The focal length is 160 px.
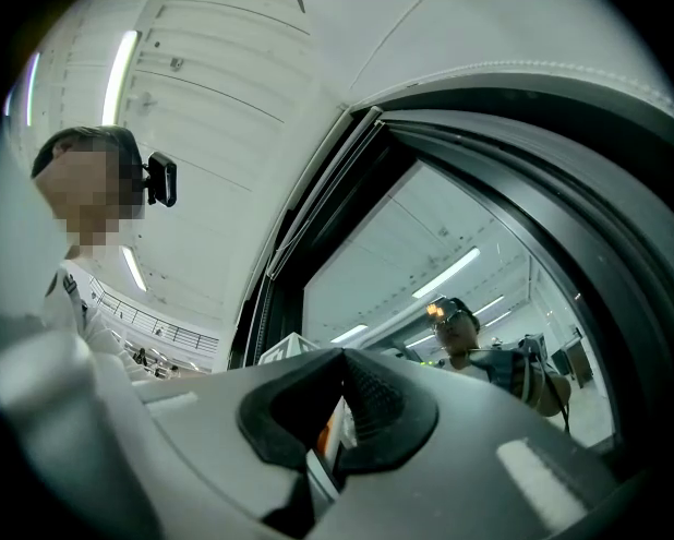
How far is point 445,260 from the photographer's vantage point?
90.66 inches

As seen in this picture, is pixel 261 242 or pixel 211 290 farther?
pixel 211 290

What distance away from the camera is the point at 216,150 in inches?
43.69

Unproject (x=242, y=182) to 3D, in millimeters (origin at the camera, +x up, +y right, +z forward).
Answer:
(854, -932, 1377)

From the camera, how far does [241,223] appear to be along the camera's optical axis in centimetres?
169.1

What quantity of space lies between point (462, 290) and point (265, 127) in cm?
419.4

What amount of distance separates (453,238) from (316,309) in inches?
103.73

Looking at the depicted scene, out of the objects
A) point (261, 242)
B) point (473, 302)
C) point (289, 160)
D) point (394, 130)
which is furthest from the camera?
point (473, 302)

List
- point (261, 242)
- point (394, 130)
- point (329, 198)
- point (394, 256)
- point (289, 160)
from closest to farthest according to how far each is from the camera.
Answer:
1. point (394, 130)
2. point (329, 198)
3. point (289, 160)
4. point (261, 242)
5. point (394, 256)

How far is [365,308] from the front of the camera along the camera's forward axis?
10.511 ft

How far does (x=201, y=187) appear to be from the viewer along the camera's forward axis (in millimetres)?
1331

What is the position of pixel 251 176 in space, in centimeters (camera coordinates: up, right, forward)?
(89.4, -82.3, 134.4)

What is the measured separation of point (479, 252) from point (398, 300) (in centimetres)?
171.5

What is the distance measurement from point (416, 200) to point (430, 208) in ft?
0.77

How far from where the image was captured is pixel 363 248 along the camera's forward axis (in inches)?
82.06

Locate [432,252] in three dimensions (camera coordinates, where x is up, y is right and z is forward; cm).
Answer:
(25.2, 138.7, 217.3)

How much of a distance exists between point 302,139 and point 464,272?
10.396 ft

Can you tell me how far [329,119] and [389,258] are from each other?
5.878 feet

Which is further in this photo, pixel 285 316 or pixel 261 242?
pixel 261 242

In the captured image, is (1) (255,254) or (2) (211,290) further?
(2) (211,290)

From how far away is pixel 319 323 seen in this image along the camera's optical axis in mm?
3586

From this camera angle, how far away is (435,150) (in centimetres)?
22.7

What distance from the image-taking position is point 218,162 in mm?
1196
